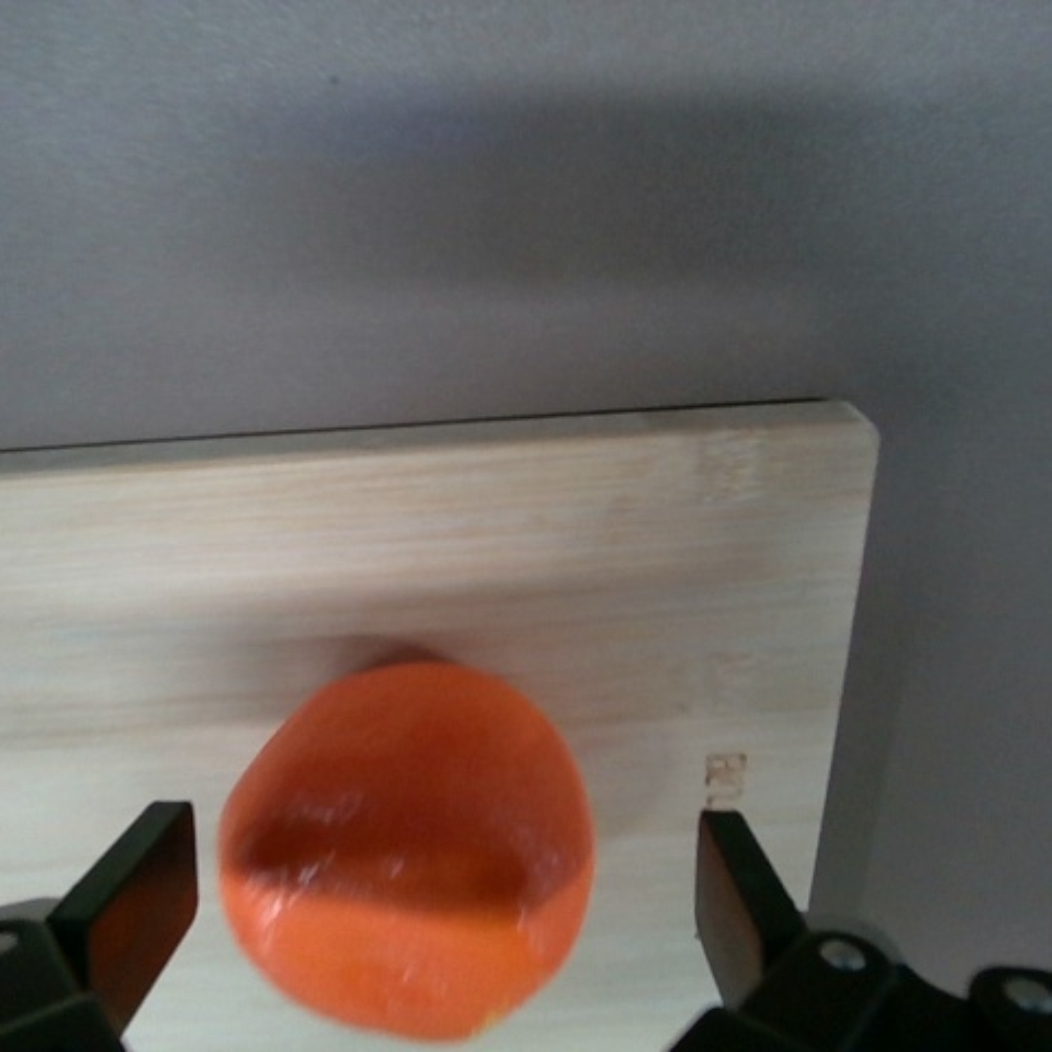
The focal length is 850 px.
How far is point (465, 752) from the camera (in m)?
0.158
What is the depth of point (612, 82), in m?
0.156
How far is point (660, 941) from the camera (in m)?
0.241
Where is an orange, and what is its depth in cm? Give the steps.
Location: (410, 849)
Edge pixels: (279, 989), (549, 719)
Size in pixels = √((549 − 279)² + (989 − 719)²) = 382 px
Real size ≈ 7.1 cm
Depth = focal length × real size / size in pixels = 850 × 7.1 / 382 = 15.8 cm
